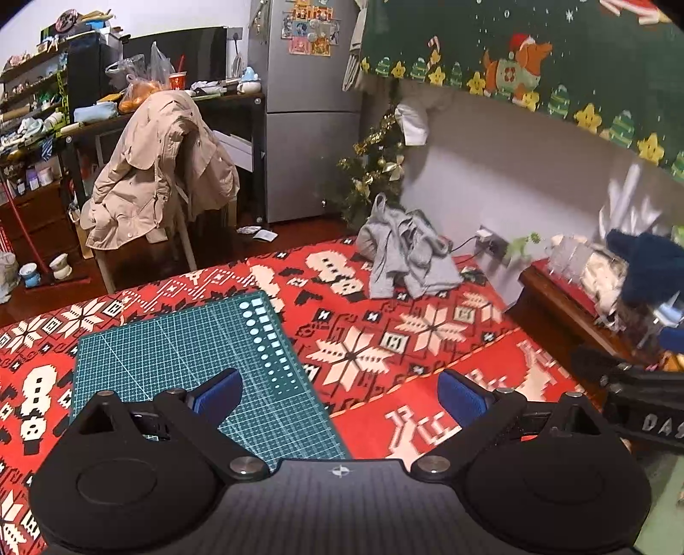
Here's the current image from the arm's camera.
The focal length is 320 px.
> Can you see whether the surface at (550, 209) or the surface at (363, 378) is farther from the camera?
surface at (550, 209)
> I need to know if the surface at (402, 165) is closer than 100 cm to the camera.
no
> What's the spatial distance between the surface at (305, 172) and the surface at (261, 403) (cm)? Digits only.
144.3
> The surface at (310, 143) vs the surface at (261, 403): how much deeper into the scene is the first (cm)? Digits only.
112.8
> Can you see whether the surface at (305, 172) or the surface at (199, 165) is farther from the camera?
surface at (305, 172)
